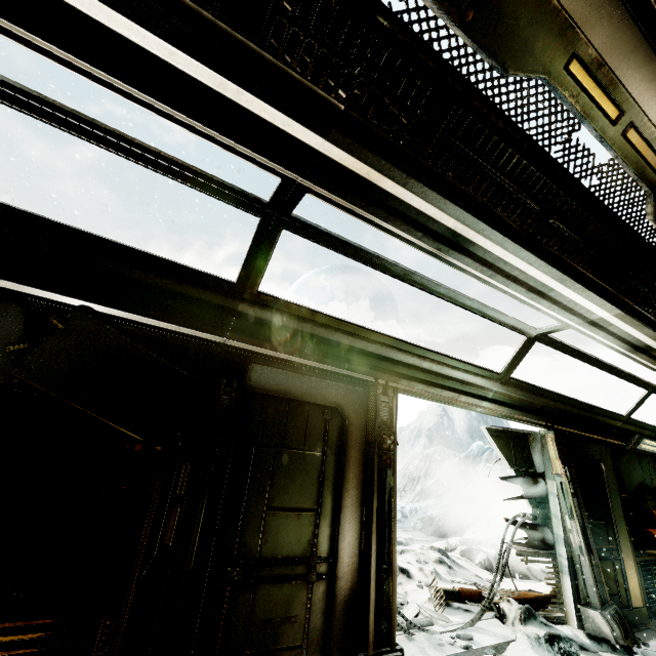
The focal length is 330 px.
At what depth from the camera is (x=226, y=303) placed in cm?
284

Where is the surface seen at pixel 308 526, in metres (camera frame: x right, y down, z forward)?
(-0.18, 1.80, 2.98)

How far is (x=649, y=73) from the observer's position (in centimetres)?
204

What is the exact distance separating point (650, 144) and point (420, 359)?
8.41ft

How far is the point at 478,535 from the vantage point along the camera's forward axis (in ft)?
47.7

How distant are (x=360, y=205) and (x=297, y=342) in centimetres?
143

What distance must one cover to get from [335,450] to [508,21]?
342cm

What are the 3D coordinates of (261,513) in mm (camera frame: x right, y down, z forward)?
(-567, 1588, 2814)

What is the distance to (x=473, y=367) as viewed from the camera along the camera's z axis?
414 centimetres

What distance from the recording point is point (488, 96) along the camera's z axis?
6.71 feet

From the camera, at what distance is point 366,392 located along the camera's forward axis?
370cm

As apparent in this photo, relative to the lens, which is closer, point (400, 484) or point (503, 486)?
point (503, 486)

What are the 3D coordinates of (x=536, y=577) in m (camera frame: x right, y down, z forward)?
(5.39, 6.45, 8.48)

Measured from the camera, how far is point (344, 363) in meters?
3.52

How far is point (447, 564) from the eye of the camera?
7270 mm

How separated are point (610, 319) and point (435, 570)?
6060mm

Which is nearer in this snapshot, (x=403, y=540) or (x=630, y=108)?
(x=630, y=108)

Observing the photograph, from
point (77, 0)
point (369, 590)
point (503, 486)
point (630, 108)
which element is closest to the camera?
point (77, 0)

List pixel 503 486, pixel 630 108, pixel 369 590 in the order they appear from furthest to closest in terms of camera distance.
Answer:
1. pixel 503 486
2. pixel 369 590
3. pixel 630 108

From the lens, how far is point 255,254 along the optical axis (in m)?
2.72

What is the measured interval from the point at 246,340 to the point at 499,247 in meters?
2.34

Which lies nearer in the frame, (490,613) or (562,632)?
(562,632)

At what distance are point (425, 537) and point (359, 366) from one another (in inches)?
649
